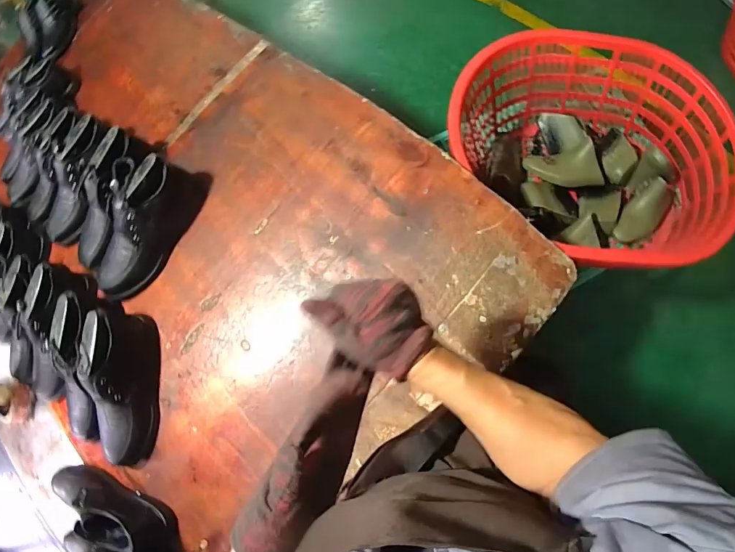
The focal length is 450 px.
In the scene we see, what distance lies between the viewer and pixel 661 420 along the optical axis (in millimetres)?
1215

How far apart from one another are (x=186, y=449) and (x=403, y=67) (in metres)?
1.58

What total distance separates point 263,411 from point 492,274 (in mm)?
429

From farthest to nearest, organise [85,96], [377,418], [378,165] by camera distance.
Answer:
[85,96] > [378,165] > [377,418]

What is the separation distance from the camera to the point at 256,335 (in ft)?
2.39

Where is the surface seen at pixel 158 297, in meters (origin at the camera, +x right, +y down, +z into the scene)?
(-0.388, 0.044, 0.772)

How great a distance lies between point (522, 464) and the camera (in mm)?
367

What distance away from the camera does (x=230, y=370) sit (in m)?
0.73

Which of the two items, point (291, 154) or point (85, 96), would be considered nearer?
point (291, 154)

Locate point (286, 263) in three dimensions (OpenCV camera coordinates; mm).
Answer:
(-136, -21, 741)

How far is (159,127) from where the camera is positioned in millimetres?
851

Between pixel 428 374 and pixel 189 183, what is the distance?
569 millimetres

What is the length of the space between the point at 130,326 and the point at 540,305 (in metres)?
0.67

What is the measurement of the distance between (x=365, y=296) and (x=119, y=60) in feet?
3.25

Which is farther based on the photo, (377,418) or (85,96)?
(85,96)

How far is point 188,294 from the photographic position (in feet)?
2.50

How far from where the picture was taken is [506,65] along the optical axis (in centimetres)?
83.2

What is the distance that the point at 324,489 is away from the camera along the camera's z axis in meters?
0.38

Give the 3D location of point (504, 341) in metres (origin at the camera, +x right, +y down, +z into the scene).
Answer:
(0.211, 0.103, 0.662)

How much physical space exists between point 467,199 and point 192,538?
2.532 feet

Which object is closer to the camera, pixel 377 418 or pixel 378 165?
pixel 377 418

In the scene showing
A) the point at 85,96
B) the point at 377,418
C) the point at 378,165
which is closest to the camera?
the point at 377,418

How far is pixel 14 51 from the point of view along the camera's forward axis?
1.04 metres
